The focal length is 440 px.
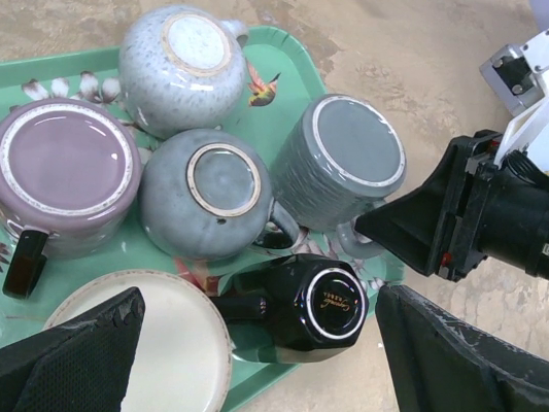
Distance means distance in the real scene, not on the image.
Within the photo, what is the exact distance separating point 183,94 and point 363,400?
318 mm

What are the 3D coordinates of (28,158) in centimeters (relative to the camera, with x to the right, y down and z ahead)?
(-13.8, -2.7, 25.3)

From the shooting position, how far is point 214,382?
0.242 meters

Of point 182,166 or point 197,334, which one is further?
point 182,166

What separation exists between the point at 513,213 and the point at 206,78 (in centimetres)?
22.6

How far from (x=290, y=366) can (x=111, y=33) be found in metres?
0.328

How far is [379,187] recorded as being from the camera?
35.4cm

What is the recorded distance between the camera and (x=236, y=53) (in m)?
0.343

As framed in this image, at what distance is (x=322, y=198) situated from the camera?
14.41 inches

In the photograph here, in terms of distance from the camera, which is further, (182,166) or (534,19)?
(534,19)

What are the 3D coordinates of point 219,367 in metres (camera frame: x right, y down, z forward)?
(-0.031, 0.090, 0.246)

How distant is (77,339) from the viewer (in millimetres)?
103

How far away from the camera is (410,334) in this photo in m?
0.124

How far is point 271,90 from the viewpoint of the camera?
17.98 inches

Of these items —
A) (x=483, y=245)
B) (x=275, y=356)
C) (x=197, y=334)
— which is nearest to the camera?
(x=197, y=334)

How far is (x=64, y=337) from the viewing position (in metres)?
0.100

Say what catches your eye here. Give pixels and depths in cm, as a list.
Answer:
- black mug (313, 303): 28.1 cm

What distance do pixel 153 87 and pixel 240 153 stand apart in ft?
0.251
